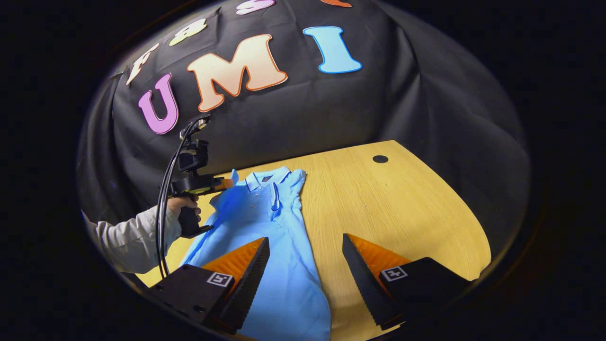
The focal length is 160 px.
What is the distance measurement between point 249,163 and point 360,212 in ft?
1.65

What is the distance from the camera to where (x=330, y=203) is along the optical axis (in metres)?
0.35

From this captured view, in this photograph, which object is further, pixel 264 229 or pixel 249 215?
pixel 249 215

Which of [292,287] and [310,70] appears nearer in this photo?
[292,287]

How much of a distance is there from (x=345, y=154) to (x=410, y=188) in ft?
0.95

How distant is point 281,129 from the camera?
21.10 inches

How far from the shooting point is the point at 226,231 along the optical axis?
32.7 cm

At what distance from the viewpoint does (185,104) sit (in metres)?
0.40

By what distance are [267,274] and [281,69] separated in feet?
2.13

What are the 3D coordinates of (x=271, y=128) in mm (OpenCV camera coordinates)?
(-118, -193, 531)

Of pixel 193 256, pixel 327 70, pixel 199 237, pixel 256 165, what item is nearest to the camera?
pixel 193 256

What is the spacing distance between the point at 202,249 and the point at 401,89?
96.2cm

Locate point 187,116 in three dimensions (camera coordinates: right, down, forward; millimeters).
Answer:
(-471, -267, 430)

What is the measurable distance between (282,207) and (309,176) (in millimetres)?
158

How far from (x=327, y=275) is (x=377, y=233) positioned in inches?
5.08

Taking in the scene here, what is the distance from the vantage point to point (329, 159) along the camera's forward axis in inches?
21.29

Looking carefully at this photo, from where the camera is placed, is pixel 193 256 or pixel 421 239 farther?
pixel 193 256

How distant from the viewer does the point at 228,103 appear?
17.55 inches

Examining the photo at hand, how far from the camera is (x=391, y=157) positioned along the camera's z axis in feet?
1.50

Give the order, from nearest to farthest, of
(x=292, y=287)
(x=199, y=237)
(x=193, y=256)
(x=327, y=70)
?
(x=292, y=287) < (x=193, y=256) < (x=199, y=237) < (x=327, y=70)

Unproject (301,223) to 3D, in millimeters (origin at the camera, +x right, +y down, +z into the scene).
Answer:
(-4, 120, 310)

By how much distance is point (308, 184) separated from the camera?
444 mm

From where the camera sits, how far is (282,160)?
622mm
